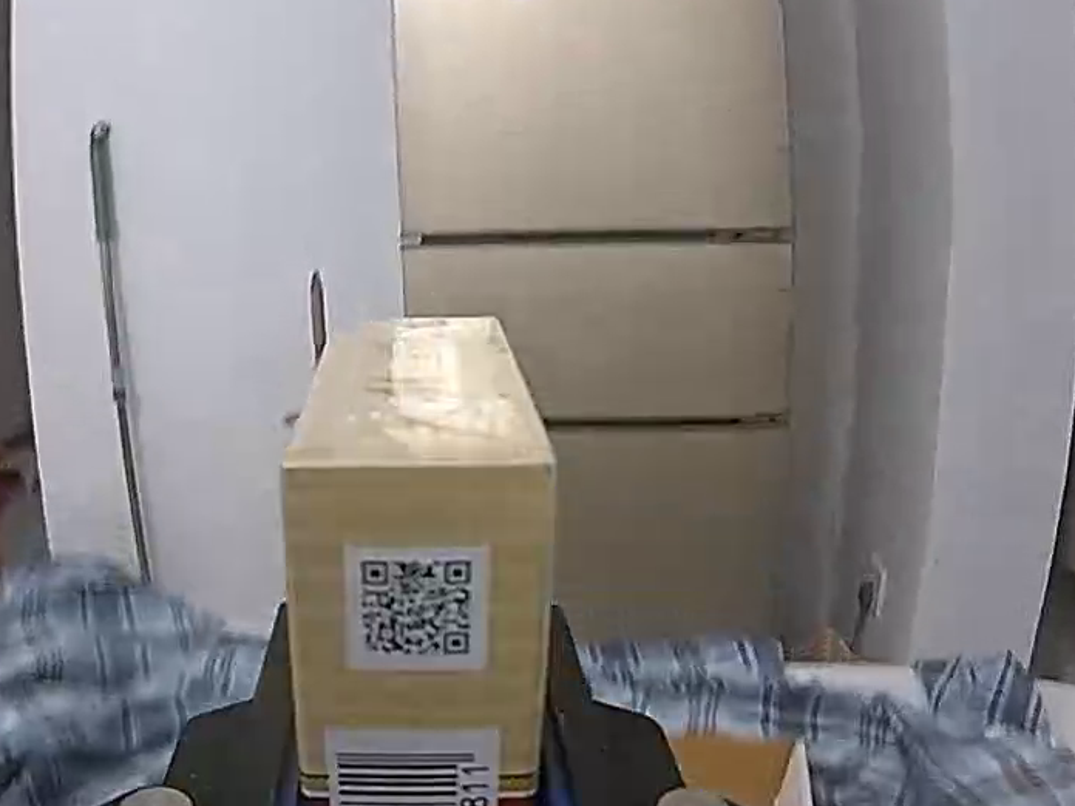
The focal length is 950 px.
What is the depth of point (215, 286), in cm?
184.7
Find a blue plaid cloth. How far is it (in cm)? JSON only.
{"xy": [53, 690], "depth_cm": 50.3}
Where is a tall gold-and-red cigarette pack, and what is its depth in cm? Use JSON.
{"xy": [422, 460], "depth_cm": 7.7}
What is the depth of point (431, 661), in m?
0.080
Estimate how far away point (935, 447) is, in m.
1.261
